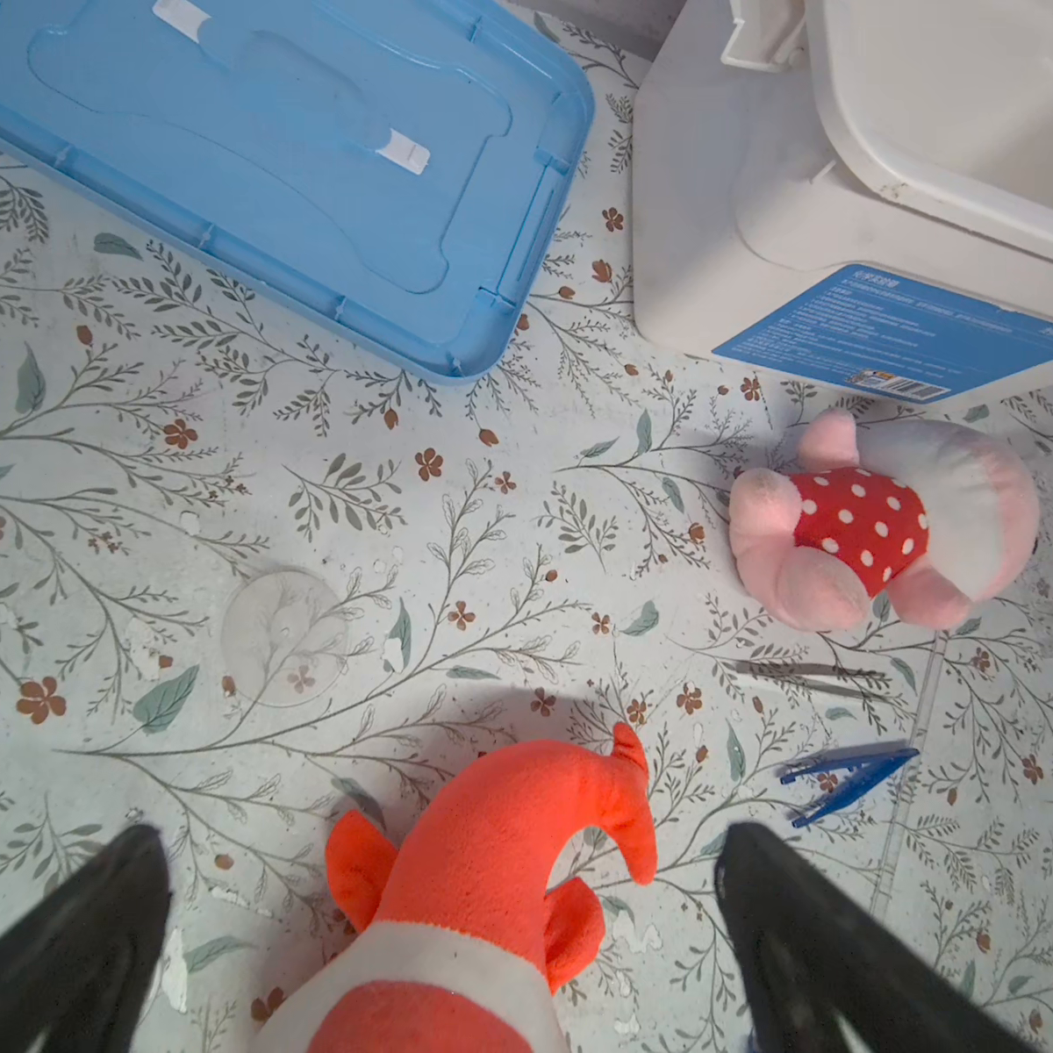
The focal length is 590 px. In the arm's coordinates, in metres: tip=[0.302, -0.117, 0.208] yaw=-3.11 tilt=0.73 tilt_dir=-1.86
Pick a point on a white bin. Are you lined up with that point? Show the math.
White bin: pixel (977, 199)
Going straight down, the gripper lands at: (331, 731)
Gap right in the picture ≈ 0.218 m
Gap up in the picture ≈ 0.187 m
Picture right, in the arm's axes = (cos(yaw), sin(yaw)) = (cos(-3.11), sin(-3.11)) = (-1.000, -0.032)
Picture up, in the arm's axes = (-sin(yaw), cos(yaw)) = (0.032, -1.000)
Move = gap right × picture right + gap up × picture up = 0.218 × (-1.000, -0.032) + 0.187 × (0.032, -1.000) = (-0.212, -0.194) m
New position = tip + move = (0.302, -0.117) + (-0.212, -0.194) = (0.090, -0.311) m
Length of the move = √((-0.212)² + (-0.194)²) = 0.287 m
Lined up (within 0.02 m)? 0.287 ≥ 0.02, so no
